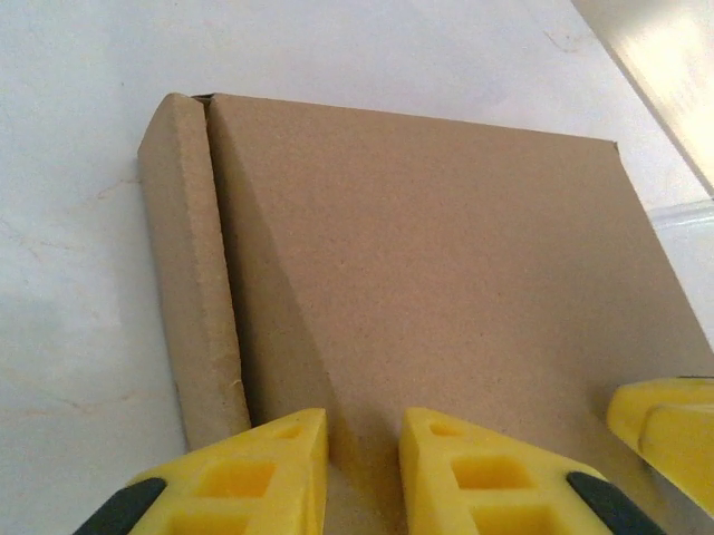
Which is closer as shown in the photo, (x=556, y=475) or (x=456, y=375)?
(x=556, y=475)

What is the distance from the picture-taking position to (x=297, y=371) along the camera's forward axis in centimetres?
10.2

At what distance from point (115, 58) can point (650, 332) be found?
228 millimetres

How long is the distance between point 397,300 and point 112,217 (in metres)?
0.097

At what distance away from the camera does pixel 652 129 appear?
1.607 ft

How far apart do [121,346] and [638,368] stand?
186 mm

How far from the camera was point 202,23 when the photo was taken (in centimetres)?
16.9

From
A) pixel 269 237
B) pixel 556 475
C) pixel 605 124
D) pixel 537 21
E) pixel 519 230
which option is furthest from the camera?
pixel 605 124

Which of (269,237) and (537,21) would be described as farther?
(537,21)

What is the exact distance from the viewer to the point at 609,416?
0.142m

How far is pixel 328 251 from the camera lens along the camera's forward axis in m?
0.111

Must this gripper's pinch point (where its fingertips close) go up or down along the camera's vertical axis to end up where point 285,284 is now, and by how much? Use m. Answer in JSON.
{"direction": "up", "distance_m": 0.031}

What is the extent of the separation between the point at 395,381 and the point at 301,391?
0.022 meters

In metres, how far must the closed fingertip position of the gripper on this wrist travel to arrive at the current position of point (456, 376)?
0.034

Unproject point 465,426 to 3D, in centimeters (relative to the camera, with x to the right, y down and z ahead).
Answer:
(2.0, 2.9, 8.0)

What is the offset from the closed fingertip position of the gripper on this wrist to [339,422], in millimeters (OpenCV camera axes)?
(-5, -1, 2)

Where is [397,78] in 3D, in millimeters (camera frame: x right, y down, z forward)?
(22, -102, 236)

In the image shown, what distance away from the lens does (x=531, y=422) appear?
126 mm

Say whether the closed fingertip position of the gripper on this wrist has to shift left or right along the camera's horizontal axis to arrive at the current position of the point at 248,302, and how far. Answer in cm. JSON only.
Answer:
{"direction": "left", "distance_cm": 2.9}

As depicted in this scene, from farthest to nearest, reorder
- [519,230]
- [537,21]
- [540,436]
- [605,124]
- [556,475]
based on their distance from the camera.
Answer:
[605,124], [537,21], [519,230], [540,436], [556,475]

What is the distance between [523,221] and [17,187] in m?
0.164

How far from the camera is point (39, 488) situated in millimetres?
122

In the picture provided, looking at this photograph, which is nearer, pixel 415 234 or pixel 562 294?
pixel 415 234

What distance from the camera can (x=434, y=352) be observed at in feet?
0.379

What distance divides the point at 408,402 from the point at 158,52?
148 mm

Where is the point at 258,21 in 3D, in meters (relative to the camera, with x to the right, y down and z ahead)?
(-0.042, -0.104, 0.185)

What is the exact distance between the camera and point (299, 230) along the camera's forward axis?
109 millimetres
